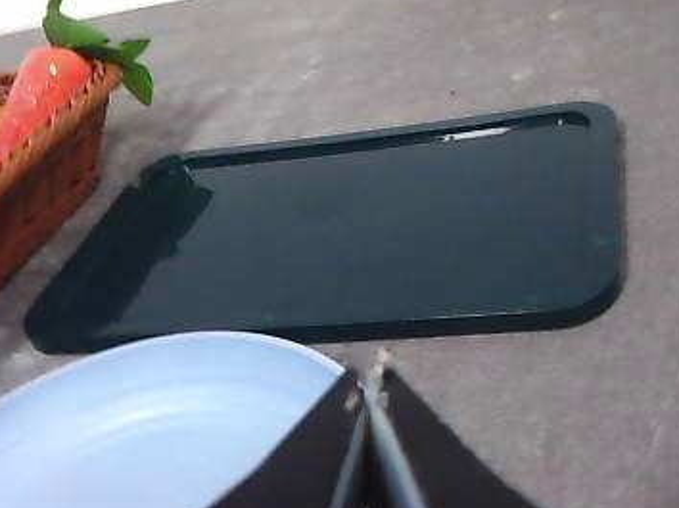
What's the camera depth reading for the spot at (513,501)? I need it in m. ~0.090 m
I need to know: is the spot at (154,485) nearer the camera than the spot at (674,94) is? yes
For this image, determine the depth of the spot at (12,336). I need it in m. ~0.411 m
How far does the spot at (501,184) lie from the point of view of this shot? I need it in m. ~0.392 m
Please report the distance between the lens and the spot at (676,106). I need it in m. ~0.412 m
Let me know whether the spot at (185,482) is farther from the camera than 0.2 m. yes
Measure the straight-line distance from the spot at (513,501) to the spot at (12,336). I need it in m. ~0.363 m
